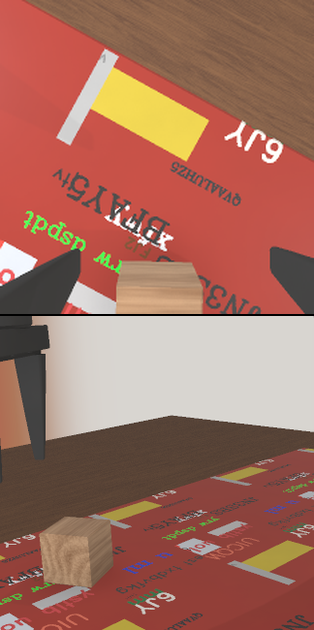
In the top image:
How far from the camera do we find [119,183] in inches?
10.86

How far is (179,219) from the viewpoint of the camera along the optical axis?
0.911 feet

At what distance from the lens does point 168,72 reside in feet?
3.69

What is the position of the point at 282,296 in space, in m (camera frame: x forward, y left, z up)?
(0.281, -0.103, -0.114)

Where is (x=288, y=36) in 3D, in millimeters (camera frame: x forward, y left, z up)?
(1140, -428, 394)

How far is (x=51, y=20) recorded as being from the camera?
27.4 centimetres

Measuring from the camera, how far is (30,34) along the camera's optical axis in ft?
0.90

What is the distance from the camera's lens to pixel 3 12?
0.893ft

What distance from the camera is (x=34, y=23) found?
27.3 centimetres

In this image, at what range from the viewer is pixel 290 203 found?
281 millimetres

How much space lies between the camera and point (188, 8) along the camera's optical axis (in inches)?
44.38

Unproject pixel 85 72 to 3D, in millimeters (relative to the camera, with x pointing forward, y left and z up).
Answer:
(275, 59, 68)
